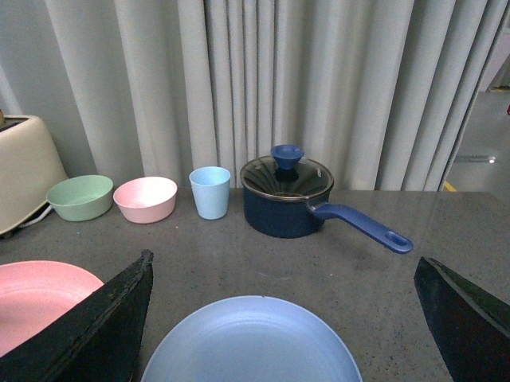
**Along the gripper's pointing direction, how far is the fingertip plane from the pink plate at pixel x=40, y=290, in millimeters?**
roughly 216 mm

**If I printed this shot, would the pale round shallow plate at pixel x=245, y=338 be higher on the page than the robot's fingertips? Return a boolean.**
false

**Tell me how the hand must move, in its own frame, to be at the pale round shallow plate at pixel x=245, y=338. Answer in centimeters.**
2.1 cm to the left, 26.9 cm down, 16.6 cm forward

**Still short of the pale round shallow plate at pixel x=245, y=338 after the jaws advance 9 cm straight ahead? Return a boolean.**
true

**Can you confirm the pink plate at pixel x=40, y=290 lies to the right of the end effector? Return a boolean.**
false

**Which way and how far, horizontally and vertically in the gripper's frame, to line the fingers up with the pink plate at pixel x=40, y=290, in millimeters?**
290 mm to the left, 245 mm down

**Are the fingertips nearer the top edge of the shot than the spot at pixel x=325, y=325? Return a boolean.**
true

